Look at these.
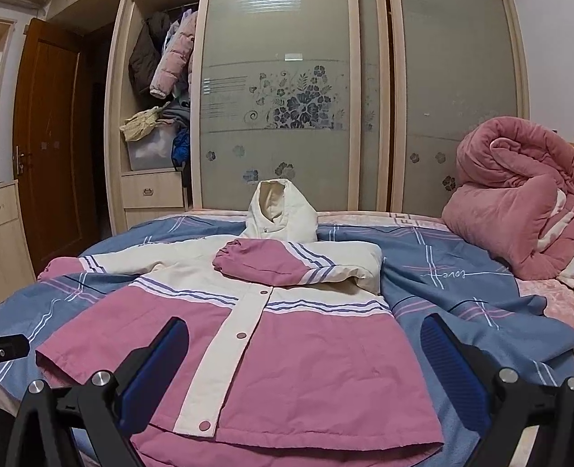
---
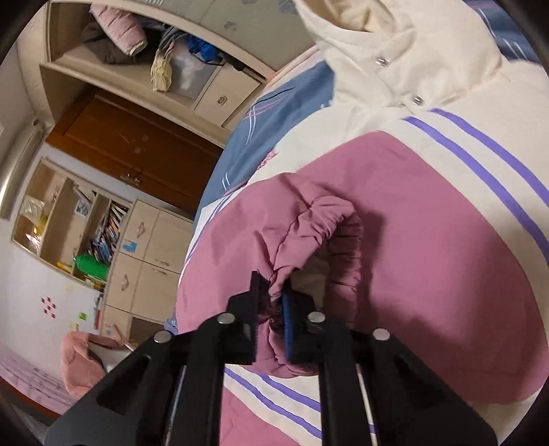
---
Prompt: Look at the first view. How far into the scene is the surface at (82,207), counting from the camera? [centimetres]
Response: 197.6 cm.

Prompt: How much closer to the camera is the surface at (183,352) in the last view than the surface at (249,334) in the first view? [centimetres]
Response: 33.7 cm.

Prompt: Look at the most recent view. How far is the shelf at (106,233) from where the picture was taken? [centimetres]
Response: 155.4 cm.

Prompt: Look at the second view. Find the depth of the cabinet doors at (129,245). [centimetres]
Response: 136.4 cm.

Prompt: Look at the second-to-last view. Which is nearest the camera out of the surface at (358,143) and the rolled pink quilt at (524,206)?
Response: The rolled pink quilt at (524,206).

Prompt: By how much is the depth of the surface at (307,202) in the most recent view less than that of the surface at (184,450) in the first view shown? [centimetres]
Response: 9.3 cm.

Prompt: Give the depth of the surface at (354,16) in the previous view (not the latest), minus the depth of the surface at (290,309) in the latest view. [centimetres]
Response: 93.3 cm.

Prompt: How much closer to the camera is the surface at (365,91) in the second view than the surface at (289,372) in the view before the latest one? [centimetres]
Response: 15.8 cm.

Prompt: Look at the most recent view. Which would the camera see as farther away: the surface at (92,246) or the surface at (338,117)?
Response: The surface at (92,246).

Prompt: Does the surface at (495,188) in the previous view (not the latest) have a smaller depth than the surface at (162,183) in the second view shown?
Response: Yes.

